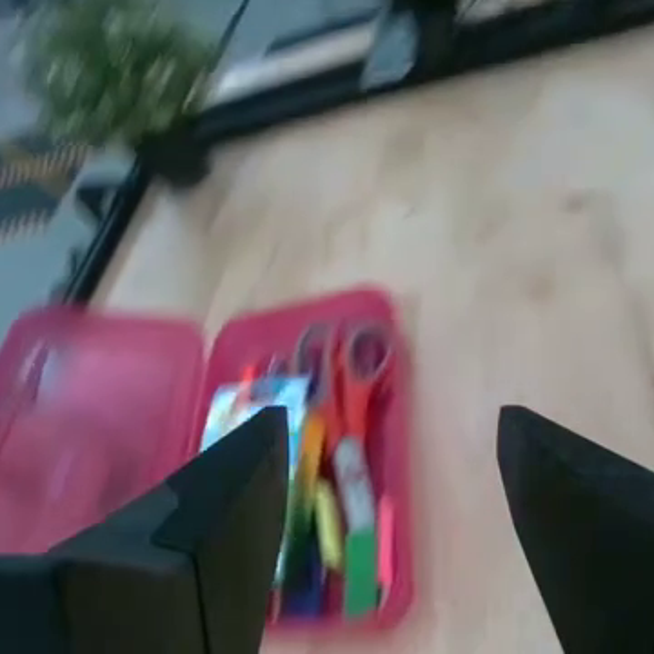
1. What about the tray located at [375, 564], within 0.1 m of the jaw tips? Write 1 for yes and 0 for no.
0
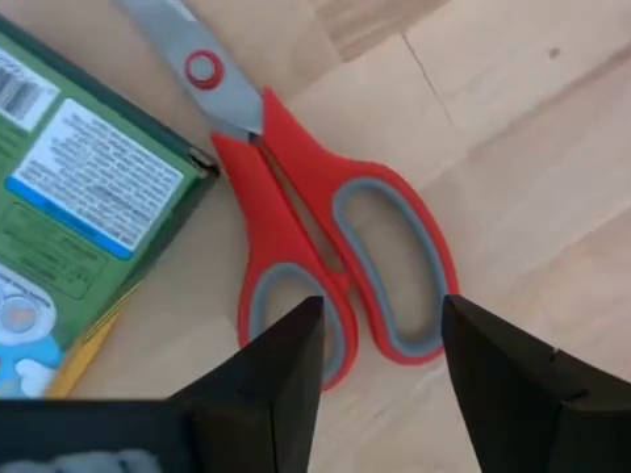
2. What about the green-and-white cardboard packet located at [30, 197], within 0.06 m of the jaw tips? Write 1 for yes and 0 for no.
0
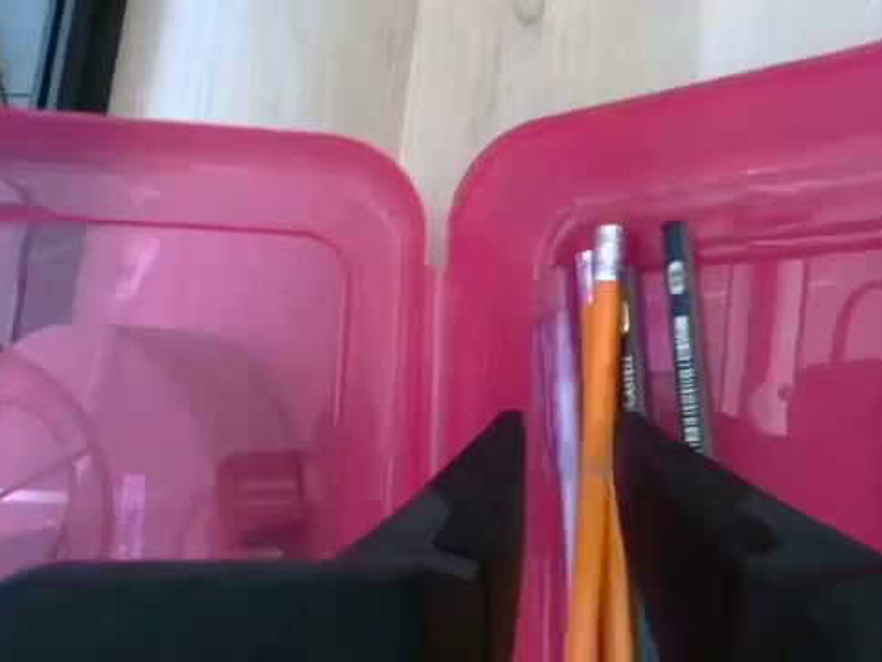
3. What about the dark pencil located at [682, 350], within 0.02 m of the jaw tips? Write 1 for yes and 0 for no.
0
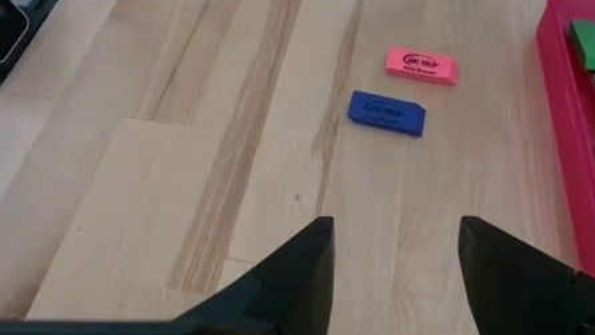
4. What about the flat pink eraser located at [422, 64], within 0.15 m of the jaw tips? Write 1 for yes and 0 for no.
0
